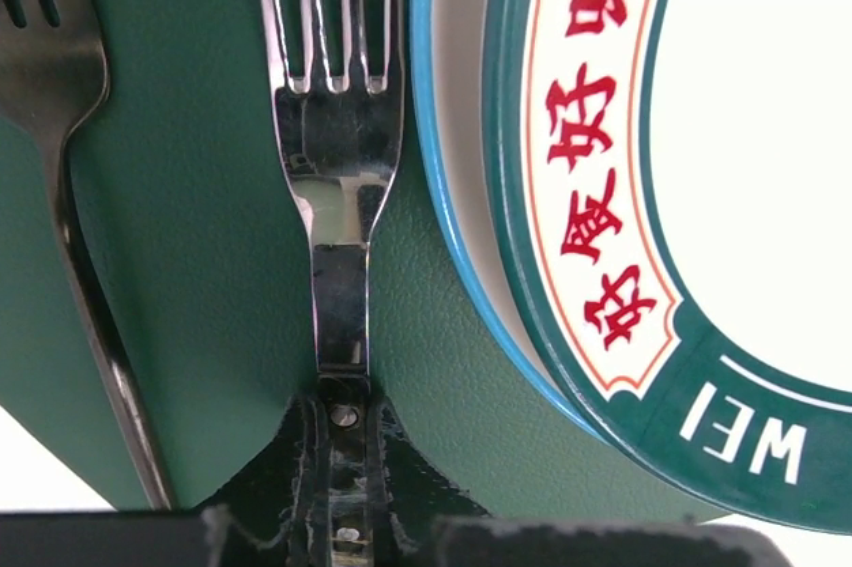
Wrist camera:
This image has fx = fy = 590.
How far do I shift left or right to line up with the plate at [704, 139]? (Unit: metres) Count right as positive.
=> 0.059
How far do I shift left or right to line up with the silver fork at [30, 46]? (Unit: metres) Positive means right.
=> -0.058
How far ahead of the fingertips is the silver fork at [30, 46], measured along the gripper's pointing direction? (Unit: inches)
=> 1.0
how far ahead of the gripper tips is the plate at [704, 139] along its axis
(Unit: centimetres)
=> 0.6
